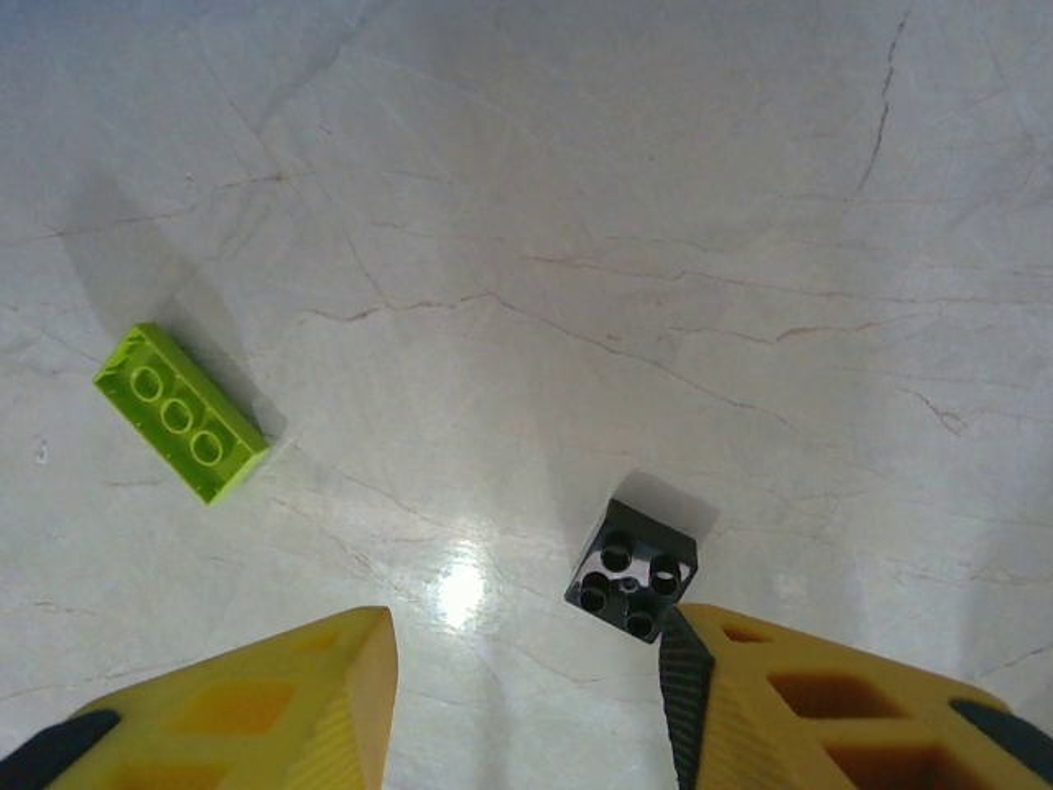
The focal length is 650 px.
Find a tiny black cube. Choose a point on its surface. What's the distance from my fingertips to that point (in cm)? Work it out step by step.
Where the fingertips would meet: pixel (529, 641), depth ≈ 9.3 cm
Tiny black cube: pixel (637, 568), depth ≈ 20.0 cm
Forward = object depth - fingertip depth = 20.0 - 9.3 = 10.7 cm
Right of the fingertips ≈ 3.5 cm
Down from the fingertips ≈ 1.8 cm
Total distance = sqrt(forward^2 + right^2 + down^2) = sqrt(10.7^2 + 3.5^2 + 1.8^2) = 11.4 cm
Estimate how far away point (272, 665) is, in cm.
7.2
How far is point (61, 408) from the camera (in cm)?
25.9
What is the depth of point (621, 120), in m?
0.191
